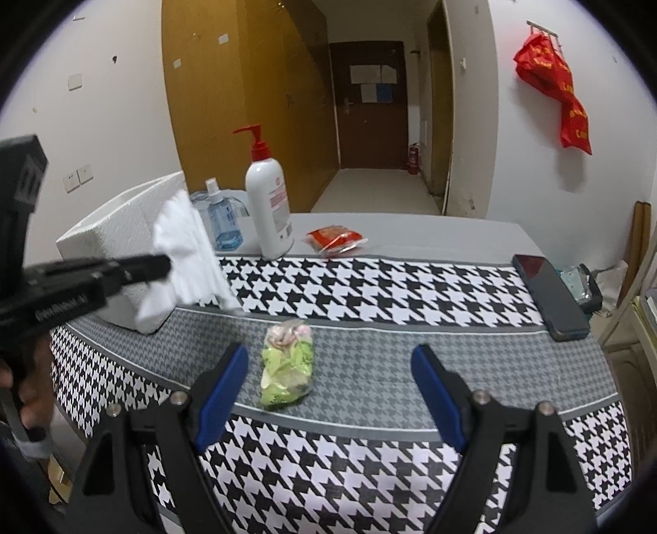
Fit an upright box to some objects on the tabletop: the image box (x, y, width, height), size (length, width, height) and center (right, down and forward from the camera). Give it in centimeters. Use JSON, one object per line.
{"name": "green snack packet", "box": [261, 320, 53, 87], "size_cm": [7.6, 4.4, 3.1], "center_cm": [-3.4, 8.6, 20.4]}

